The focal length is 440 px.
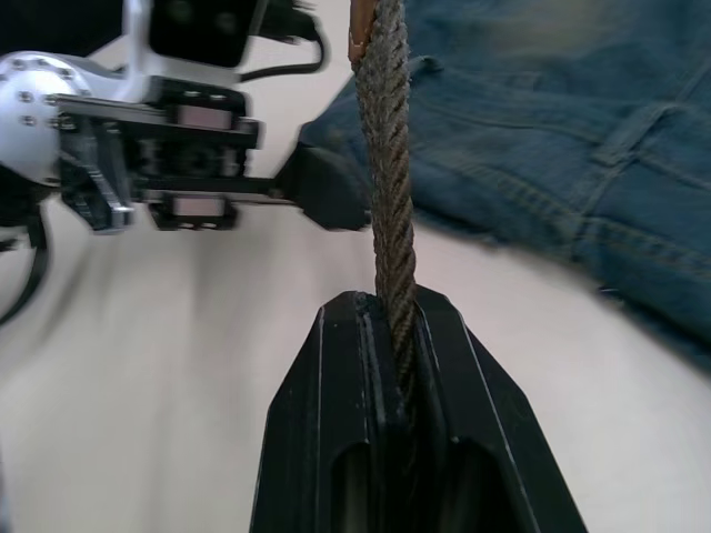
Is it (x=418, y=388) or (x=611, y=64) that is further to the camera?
(x=611, y=64)

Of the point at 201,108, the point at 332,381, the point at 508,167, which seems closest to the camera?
the point at 332,381

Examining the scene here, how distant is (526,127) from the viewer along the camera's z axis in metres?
0.290

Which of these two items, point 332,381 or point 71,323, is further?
point 71,323

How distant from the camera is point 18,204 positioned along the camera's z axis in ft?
0.801

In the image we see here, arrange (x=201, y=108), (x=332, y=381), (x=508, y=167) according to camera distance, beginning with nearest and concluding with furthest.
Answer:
(x=332, y=381)
(x=201, y=108)
(x=508, y=167)

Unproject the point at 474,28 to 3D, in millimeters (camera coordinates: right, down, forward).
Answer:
(105, -204, 372)

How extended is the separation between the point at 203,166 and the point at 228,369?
130mm

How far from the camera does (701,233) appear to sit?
0.693ft

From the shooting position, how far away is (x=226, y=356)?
0.877ft

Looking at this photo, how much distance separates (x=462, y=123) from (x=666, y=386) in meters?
0.208

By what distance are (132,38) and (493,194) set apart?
203 millimetres

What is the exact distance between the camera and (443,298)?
75mm

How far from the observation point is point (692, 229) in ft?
0.701

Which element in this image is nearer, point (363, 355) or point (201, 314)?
point (363, 355)

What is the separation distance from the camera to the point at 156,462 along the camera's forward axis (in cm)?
24.0

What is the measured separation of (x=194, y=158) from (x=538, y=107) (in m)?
0.234

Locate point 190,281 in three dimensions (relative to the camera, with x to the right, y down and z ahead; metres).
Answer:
(-0.118, 0.013, 0.312)

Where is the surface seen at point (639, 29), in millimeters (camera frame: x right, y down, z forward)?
(211, -173, 315)

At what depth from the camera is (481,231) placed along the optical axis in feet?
0.852

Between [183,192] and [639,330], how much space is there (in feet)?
0.712

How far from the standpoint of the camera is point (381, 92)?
0.268 feet

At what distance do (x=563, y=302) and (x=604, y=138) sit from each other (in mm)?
116
